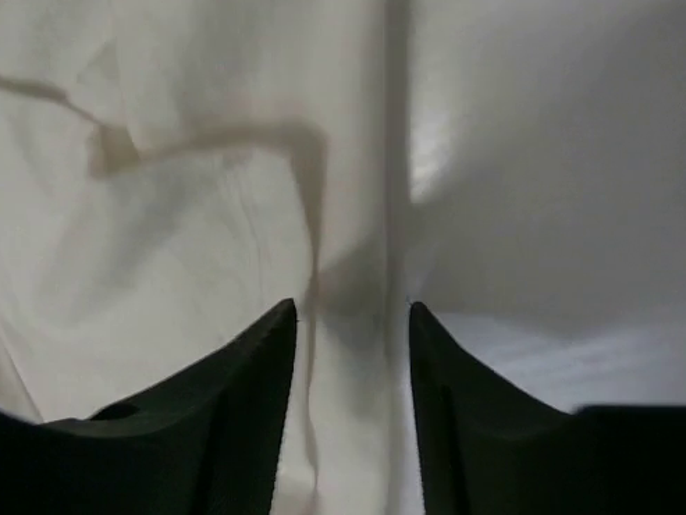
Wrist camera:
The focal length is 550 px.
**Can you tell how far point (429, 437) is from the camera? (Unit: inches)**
4.0 in from the camera.

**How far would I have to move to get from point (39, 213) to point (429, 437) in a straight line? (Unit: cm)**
About 17.2 cm apart.

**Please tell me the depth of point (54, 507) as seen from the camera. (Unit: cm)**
4.8 cm.

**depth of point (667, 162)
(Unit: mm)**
114 mm from the camera.

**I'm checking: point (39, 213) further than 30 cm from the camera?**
no

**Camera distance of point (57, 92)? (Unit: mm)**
Estimated at 178 mm.

